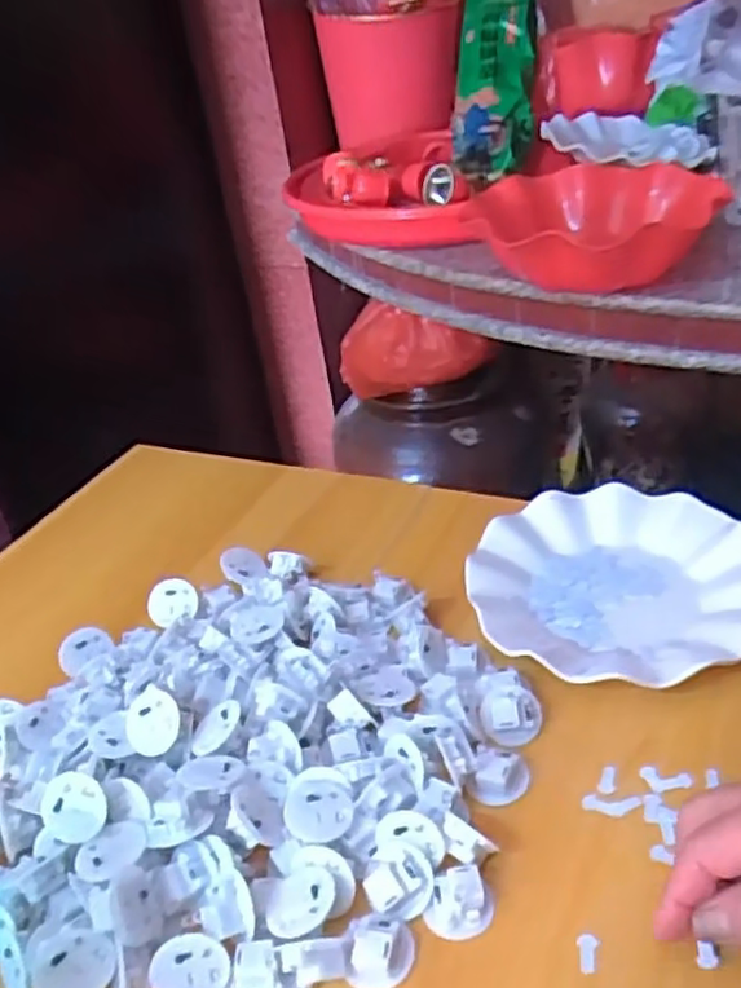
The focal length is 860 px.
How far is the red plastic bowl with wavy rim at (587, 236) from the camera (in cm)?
79.0
